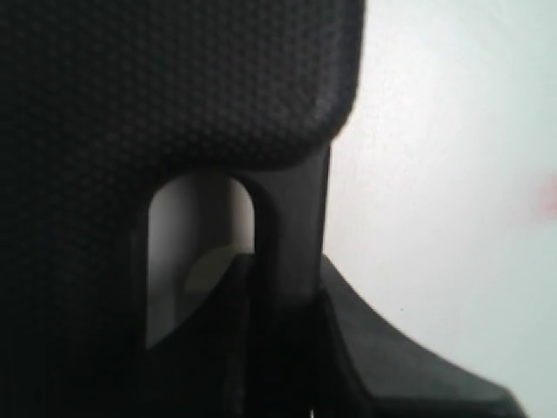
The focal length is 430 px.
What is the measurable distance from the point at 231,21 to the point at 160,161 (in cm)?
2.5

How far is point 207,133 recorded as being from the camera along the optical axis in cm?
6.9

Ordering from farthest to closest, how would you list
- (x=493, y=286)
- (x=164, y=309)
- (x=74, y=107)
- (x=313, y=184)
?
(x=493, y=286), (x=164, y=309), (x=313, y=184), (x=74, y=107)

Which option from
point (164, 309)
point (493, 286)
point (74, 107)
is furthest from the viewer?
point (493, 286)

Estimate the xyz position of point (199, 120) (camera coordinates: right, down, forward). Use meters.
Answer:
(-0.012, -0.011, 0.068)

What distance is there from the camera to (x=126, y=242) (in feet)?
0.241

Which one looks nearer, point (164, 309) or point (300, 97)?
point (300, 97)

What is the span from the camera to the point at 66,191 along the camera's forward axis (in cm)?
6.7

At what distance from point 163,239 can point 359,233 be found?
6.0 cm

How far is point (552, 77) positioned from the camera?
0.141 meters

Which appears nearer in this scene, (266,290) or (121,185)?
(121,185)

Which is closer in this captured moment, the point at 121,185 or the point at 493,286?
the point at 121,185

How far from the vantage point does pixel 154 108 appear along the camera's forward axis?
66 millimetres

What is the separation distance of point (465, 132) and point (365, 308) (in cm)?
7.9

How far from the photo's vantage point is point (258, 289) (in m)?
0.093

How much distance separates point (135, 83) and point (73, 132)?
0.47 inches

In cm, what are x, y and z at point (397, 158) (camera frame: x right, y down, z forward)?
(3.7, -1.0, 13.4)

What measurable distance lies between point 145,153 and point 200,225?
59 millimetres

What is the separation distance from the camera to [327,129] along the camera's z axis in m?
0.073

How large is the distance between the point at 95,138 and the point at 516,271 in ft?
0.485

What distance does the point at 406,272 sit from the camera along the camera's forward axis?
14.2 cm

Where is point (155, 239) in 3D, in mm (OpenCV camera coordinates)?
(-35, 14, 123)

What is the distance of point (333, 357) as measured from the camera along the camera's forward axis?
0.071 metres
